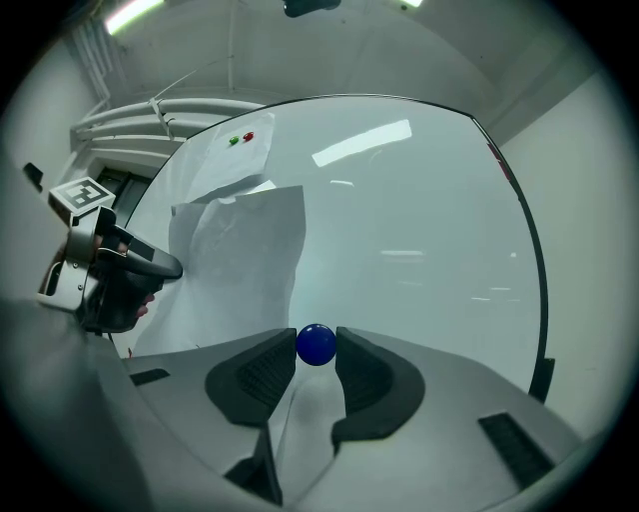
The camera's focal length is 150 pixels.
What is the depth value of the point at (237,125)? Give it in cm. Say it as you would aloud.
Thirty-six centimetres.
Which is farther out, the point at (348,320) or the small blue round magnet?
The point at (348,320).
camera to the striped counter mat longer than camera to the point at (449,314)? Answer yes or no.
Not in this picture.
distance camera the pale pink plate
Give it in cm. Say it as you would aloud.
No pale pink plate visible.
